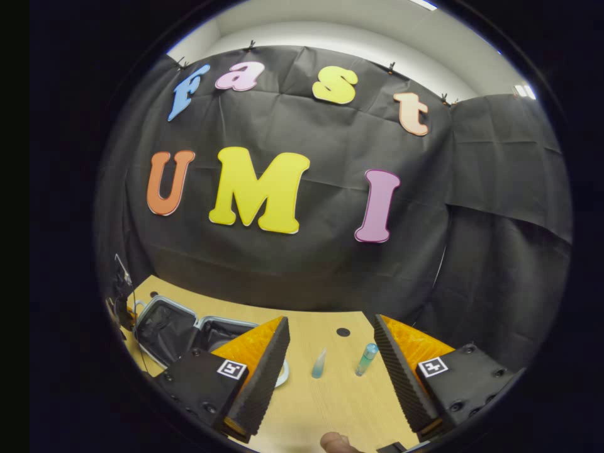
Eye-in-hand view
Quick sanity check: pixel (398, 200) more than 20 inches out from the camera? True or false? True
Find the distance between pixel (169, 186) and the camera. 803 millimetres or so.
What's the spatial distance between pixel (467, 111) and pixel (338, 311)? My estimate is 1476 millimetres.
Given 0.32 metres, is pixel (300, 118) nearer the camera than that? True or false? False
